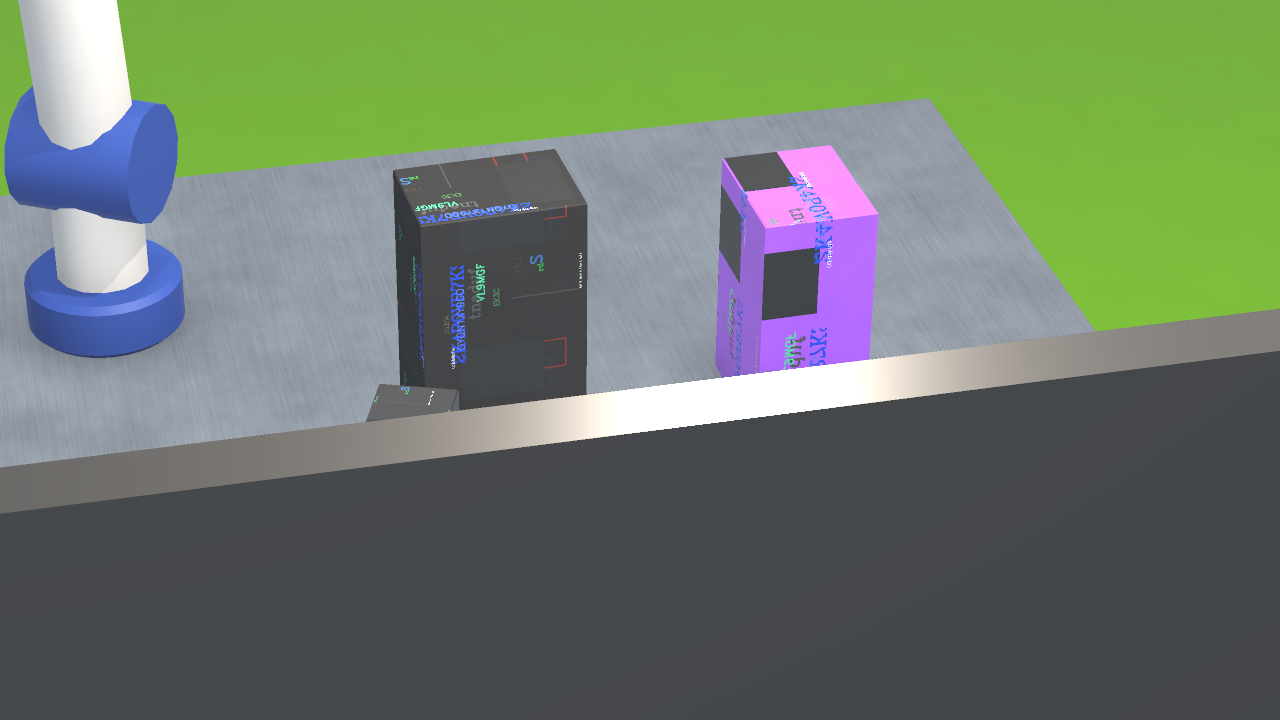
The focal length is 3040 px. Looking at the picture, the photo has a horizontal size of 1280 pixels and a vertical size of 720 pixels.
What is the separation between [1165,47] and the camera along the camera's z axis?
3552 millimetres

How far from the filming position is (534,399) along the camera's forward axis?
5.450 ft

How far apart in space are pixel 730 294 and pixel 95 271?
37.0 cm

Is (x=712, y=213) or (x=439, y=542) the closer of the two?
(x=439, y=542)

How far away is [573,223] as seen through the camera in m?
1.61

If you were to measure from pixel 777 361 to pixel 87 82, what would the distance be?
415 mm

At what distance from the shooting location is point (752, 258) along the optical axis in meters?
1.67

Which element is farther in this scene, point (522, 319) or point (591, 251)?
point (591, 251)

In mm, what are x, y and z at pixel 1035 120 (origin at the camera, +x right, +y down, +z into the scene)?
(442, -268, 3392)

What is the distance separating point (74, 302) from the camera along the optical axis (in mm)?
1763

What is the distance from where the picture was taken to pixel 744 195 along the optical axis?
5.484 ft

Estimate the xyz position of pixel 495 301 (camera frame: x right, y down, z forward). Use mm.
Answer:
(-77, -31, 1620)

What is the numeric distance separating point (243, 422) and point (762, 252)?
0.31 m

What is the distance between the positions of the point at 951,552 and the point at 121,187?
38.94 inches

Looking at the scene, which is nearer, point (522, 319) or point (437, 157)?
point (522, 319)

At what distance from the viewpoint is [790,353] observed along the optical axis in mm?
1688

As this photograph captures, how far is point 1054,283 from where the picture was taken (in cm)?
186.6
